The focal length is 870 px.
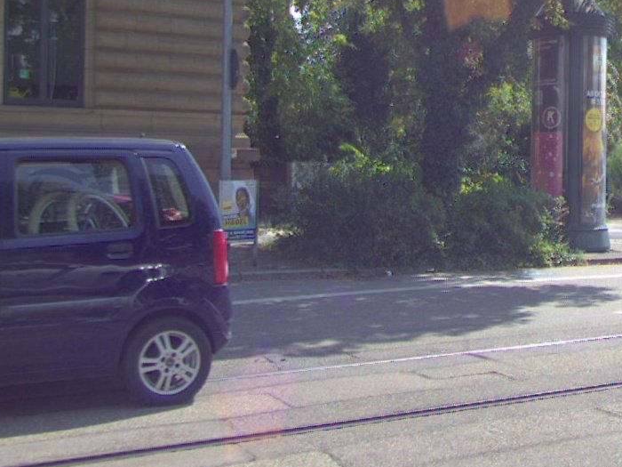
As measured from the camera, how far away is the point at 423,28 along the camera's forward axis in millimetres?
14816

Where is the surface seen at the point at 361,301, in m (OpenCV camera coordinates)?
(0.54, 0.69, 9.27)

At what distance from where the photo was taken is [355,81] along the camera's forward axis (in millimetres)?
24873

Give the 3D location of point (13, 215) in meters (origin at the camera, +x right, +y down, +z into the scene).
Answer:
(-1.80, -0.11, 5.59)

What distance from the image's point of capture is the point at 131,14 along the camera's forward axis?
711 inches

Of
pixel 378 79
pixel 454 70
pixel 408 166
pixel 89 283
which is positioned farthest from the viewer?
pixel 378 79

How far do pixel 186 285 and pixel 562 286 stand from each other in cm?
592

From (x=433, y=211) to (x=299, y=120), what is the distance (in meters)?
10.3

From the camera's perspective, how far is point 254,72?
22690 millimetres

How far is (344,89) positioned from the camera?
25.4 meters

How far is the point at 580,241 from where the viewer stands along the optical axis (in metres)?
16.2

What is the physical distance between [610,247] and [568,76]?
3204 mm

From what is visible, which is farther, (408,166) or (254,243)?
(408,166)

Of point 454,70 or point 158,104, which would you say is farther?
point 158,104

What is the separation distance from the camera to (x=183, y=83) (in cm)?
1863

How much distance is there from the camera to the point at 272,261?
5946mm

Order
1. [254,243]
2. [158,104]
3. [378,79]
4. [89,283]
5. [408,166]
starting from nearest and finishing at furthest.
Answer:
[89,283] < [254,243] < [408,166] < [158,104] < [378,79]

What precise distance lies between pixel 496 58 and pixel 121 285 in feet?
35.6

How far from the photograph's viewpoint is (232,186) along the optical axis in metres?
5.91

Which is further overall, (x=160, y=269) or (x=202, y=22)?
(x=202, y=22)

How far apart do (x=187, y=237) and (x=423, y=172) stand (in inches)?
383

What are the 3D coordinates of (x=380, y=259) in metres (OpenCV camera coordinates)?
(1.09, 0.38, 13.53)

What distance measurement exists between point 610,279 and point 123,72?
1107 centimetres
